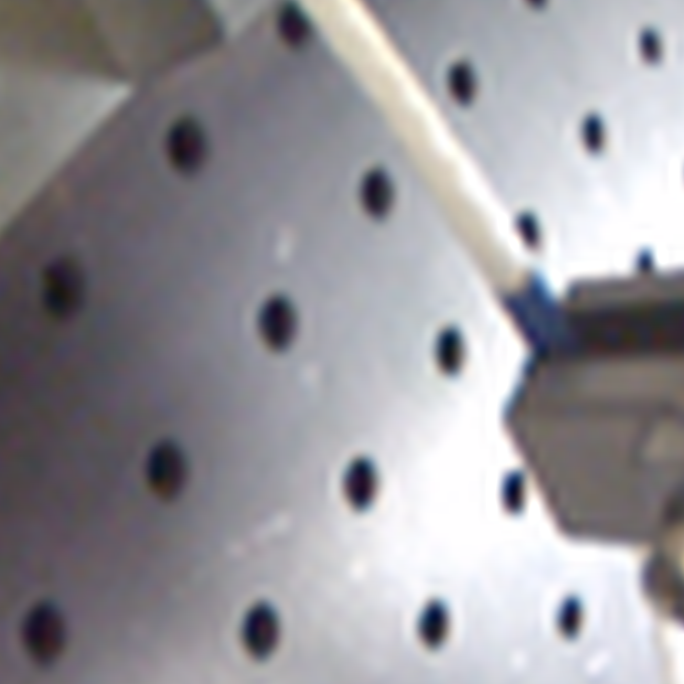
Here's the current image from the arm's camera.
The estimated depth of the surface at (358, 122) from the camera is 168 mm.
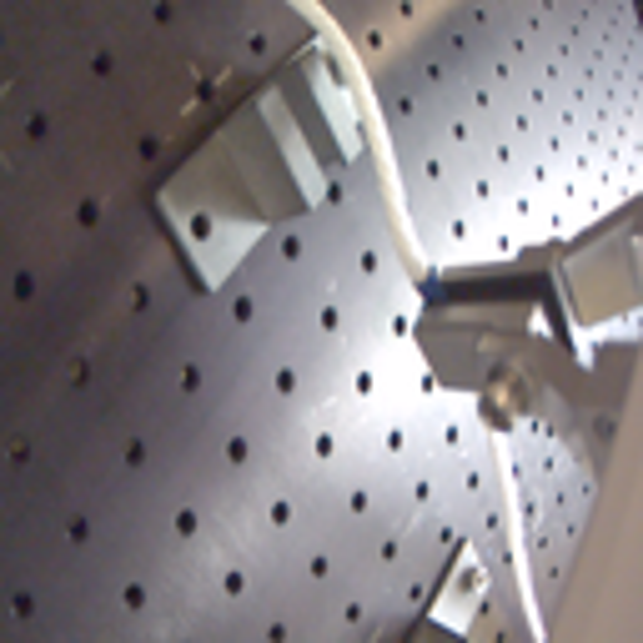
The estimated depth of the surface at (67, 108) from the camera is 129 mm.
